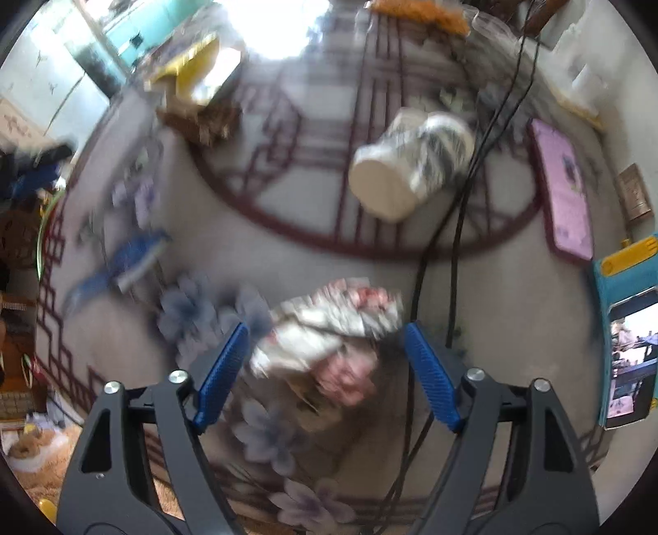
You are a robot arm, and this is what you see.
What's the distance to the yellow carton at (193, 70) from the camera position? I'd estimate 6.8in.
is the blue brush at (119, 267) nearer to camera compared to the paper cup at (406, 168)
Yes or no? no
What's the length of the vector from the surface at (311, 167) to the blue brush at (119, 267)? Straight line: 7.9in.
